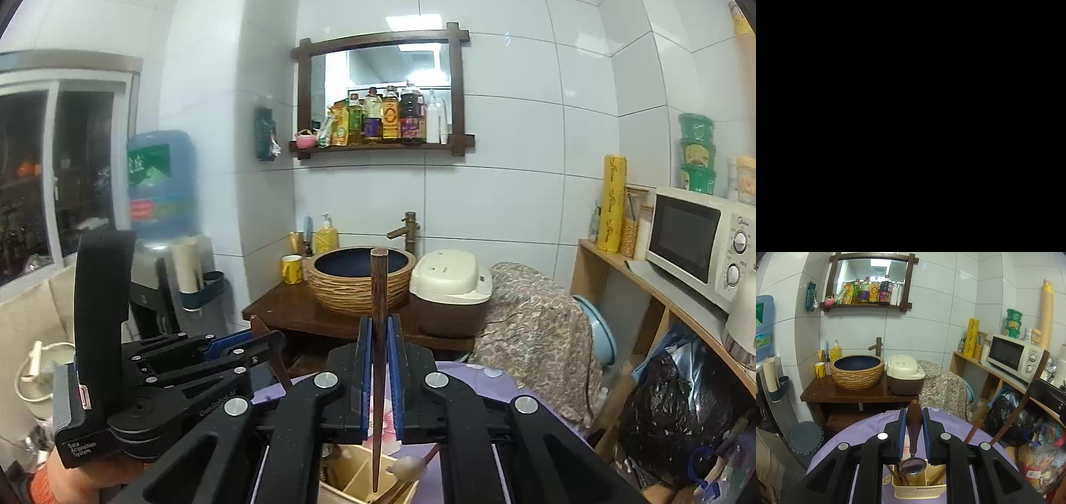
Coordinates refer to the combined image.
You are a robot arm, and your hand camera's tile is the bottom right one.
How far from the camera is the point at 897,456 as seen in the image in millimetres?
67

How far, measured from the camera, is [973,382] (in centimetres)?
122.5

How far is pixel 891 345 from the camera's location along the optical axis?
1097mm

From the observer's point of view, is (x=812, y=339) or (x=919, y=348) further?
(x=919, y=348)

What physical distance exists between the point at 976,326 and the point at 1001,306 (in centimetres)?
33.0

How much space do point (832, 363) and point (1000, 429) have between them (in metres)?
1.173

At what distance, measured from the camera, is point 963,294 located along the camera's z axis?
1029mm

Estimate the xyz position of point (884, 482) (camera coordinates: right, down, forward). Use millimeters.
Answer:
(-81, 315, 292)

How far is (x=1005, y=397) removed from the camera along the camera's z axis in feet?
2.159

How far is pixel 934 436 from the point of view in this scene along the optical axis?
79 millimetres

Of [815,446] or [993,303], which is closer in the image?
[815,446]

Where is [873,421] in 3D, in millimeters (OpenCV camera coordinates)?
(-164, 184, 518)

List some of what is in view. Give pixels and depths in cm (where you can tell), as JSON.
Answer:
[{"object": "microwave", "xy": [1013, 354], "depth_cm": 68.0}, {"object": "purple cloth", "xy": [863, 427], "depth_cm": 48.7}, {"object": "cream utensil holder", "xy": [918, 490], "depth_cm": 19.6}, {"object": "rice cooker", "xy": [903, 374], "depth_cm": 69.3}, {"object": "woven basin", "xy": [858, 372], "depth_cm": 68.4}, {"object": "water dispenser", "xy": [758, 331]}]

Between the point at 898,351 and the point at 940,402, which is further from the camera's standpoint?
the point at 898,351

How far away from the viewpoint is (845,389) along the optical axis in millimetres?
753

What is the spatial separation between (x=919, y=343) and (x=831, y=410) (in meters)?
0.961

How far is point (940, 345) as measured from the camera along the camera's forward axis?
1.214 meters

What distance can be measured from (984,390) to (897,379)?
32.93 inches
